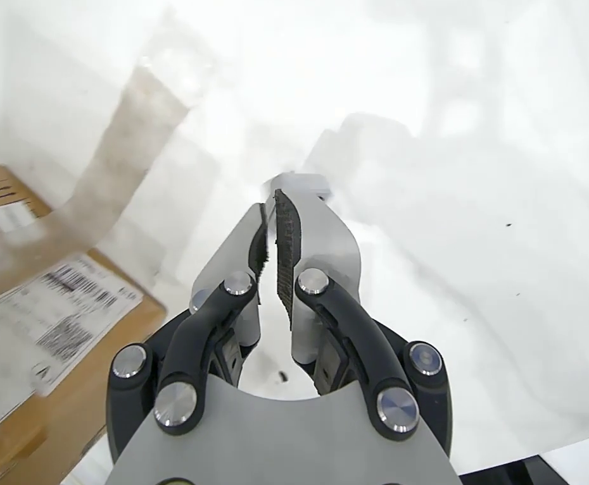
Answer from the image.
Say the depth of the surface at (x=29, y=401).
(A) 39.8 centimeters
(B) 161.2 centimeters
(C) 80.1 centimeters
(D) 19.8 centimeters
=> (D)
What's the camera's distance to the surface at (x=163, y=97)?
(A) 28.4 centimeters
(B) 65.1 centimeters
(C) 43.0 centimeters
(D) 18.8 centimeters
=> (D)
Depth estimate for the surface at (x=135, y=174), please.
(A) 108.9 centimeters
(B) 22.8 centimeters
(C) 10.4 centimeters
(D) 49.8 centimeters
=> (B)
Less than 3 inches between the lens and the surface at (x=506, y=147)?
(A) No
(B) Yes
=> (A)
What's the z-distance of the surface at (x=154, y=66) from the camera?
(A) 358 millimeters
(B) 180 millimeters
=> (B)
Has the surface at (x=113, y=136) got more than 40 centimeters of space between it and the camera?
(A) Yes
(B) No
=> (B)
